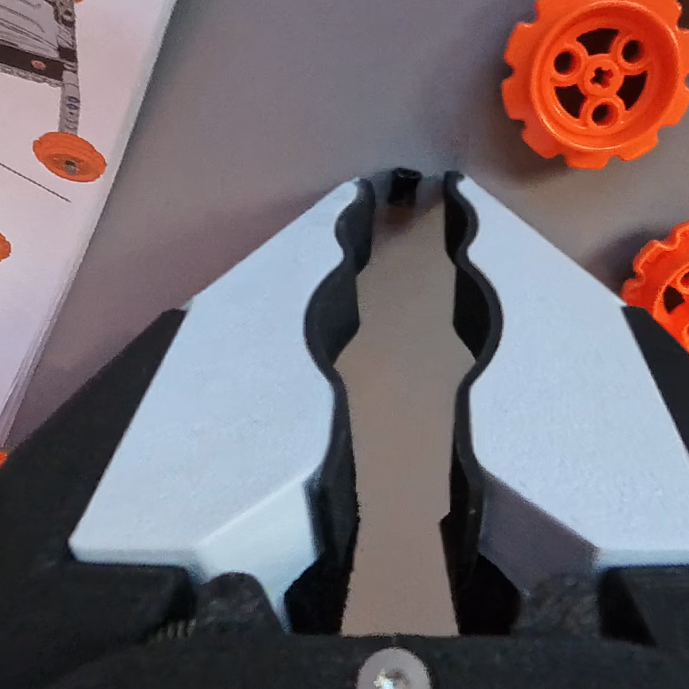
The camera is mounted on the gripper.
How far does the spot at (518, 512) lie from the point of view of this shot? No need to be exact. Use a full sentence. Answer: Relative to the camera, the spot at (518, 512) sits at a depth of 7 cm.
The spot at (518, 512) is how far from the spot at (146, 184)? No need to be exact. Use a full sentence. Answer: The 3D distance between the spot at (146, 184) and the spot at (518, 512) comes to 13 cm.
Depth-wise, how much farther is the spot at (146, 184) than the spot at (33, 10)? No need to be exact. Use a full sentence. Answer: The extra depth of the spot at (146, 184) over the spot at (33, 10) is 3 cm.
I want to know how far the spot at (56, 459) is from the camera. No need to be exact. Use a full sentence. Answer: By my estimate, the spot at (56, 459) is 8 cm from the camera.
What's the depth to the spot at (507, 81)? No need to be exact. Use a full sentence. Answer: In this image, the depth of the spot at (507, 81) is roughly 13 cm.
